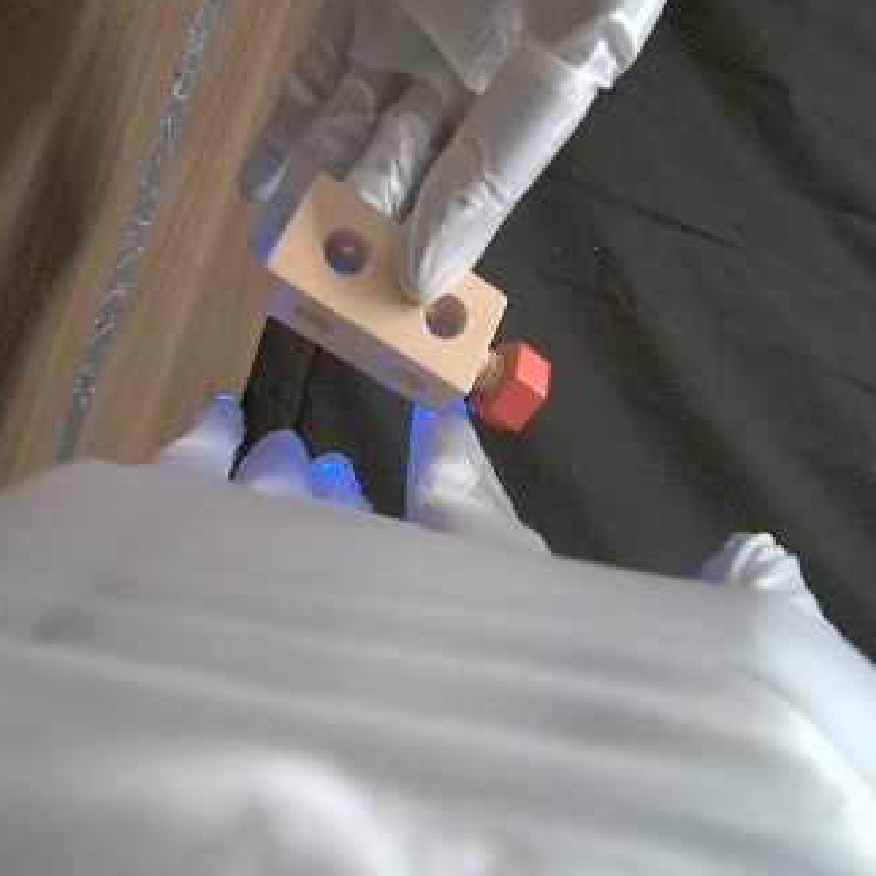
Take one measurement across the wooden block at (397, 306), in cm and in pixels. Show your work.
Actual span ~ 5.7 cm
Opposite edges: (283, 236), (484, 359)
Apparent span = sqrt((484 - 283)**2 + (359 - 236)**2) = 236 px
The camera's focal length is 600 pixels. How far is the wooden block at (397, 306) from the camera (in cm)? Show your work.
Depth = focal length * actual span / apparent span = 600 * 5.7 / 236 = 14.5 cm
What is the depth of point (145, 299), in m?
0.340
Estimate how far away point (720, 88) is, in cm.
63.6
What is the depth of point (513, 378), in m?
0.160
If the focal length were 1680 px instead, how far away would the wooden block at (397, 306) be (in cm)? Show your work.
Depth = focal length * actual span / apparent span = 1680 * 5.7 / 236 = 40.6 cm
